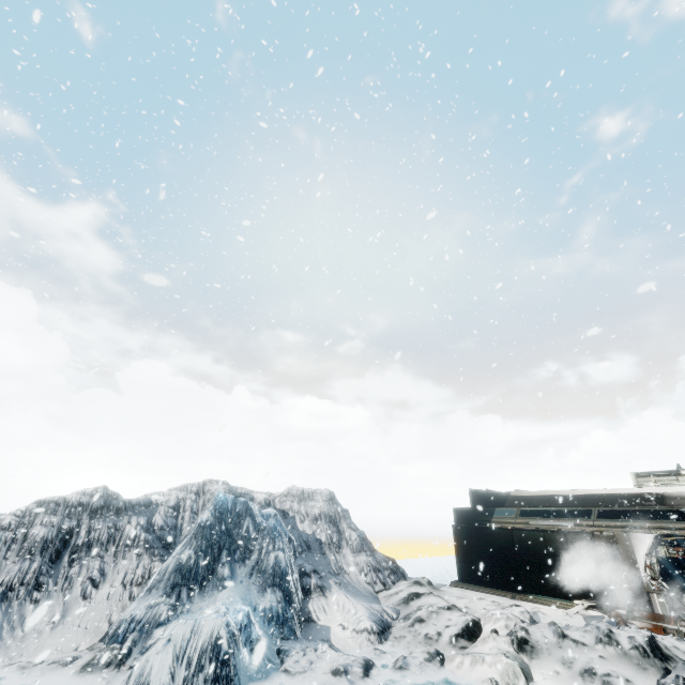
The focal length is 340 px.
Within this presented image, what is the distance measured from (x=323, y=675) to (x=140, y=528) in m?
11.4

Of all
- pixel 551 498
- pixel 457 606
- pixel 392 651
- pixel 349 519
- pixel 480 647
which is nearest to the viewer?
pixel 480 647

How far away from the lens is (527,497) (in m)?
19.7

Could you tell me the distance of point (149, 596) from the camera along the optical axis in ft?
43.2

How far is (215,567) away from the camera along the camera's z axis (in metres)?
14.6

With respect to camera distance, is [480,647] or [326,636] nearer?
[480,647]

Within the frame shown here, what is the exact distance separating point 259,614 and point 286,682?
128 inches

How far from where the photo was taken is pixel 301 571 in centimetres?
1600

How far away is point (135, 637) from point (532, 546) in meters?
16.7

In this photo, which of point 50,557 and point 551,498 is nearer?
point 50,557

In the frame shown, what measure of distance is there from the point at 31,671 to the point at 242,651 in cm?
610

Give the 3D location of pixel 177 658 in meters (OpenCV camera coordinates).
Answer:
(-4.64, 8.87, 9.60)

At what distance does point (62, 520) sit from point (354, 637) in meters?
13.5

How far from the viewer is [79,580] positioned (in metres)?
13.9

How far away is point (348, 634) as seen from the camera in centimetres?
1290

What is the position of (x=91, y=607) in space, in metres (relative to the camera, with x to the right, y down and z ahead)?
(-9.66, 10.19, 13.18)

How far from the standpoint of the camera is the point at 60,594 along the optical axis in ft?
43.4

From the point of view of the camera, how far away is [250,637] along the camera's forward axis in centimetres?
1120

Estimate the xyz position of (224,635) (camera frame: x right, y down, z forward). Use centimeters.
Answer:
(-349, 863, 1010)

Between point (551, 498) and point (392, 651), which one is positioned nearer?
point (392, 651)

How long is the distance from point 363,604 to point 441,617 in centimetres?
342

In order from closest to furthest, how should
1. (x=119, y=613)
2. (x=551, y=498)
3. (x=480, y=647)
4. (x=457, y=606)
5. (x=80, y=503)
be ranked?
1. (x=480, y=647)
2. (x=119, y=613)
3. (x=457, y=606)
4. (x=80, y=503)
5. (x=551, y=498)

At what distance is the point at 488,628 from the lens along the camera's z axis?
12.3 meters
